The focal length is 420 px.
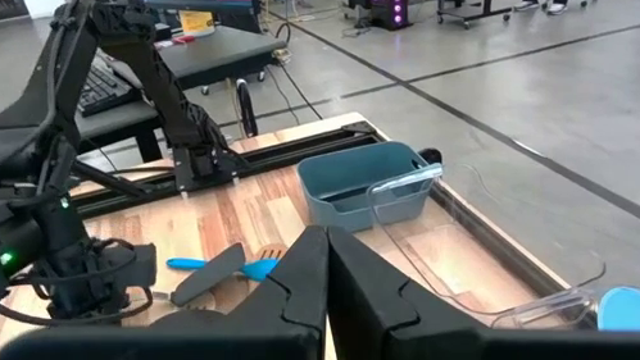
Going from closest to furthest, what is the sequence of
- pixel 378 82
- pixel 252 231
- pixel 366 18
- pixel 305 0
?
pixel 252 231 < pixel 378 82 < pixel 366 18 < pixel 305 0

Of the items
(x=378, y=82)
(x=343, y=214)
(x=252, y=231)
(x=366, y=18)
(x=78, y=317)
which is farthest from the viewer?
(x=366, y=18)

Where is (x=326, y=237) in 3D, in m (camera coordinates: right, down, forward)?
(0.001, 0.013, 0.095)

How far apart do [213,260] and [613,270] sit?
5.588 ft

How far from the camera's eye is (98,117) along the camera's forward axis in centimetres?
104.9

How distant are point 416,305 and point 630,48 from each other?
463.6cm

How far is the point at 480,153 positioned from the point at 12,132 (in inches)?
98.22

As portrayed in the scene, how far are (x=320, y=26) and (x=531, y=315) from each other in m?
5.595

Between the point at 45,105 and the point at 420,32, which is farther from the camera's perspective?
the point at 420,32

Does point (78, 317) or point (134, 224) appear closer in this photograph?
point (78, 317)

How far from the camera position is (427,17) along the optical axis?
17.588ft

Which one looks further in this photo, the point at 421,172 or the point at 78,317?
the point at 421,172

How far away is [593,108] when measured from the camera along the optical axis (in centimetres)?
287.1

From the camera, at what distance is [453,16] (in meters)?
4.915

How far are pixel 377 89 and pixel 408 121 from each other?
0.669 meters

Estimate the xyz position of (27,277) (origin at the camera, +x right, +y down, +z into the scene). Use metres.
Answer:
(-0.279, 0.093, 0.376)

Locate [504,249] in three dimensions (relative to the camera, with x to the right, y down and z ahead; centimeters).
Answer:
(25.8, 9.7, 60.8)

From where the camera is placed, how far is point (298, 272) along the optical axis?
0.077 metres

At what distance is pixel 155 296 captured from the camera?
592 millimetres

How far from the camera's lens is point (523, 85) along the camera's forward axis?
329.9 cm

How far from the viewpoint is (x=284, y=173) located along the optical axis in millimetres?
860

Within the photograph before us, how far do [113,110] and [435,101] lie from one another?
8.518 feet

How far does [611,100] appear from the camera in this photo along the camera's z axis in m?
2.933
